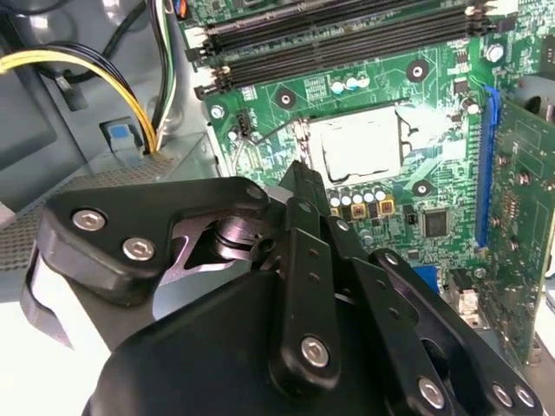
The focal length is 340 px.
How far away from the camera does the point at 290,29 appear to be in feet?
0.604

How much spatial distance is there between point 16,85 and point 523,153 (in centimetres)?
28.9

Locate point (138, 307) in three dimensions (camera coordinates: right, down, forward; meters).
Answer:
(-0.030, 0.022, 0.073)

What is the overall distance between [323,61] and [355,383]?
16.9cm

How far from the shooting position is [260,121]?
0.717 feet

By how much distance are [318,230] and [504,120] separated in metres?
0.137

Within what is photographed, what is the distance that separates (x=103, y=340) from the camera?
0.064m

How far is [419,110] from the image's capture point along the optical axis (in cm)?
20.3

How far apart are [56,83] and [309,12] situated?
17.4 cm

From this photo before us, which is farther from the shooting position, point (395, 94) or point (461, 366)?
point (395, 94)

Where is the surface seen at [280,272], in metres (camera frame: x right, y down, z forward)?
(0.001, 0.017, 0.088)

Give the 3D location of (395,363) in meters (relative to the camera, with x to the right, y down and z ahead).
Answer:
(0.024, 0.032, 0.069)

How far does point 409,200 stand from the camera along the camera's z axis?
0.771 ft

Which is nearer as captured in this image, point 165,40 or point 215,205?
point 215,205

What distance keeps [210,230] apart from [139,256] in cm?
4.3

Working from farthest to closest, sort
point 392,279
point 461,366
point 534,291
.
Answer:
point 534,291, point 392,279, point 461,366

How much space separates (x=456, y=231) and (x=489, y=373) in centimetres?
17.8

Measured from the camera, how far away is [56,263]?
0.070 metres

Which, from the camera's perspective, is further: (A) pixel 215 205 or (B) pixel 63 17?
(B) pixel 63 17

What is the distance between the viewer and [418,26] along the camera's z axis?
177 mm

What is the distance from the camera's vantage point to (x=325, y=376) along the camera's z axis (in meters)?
0.060

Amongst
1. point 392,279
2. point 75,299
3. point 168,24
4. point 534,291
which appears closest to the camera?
point 75,299

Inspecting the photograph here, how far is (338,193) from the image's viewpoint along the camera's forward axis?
23.6 centimetres
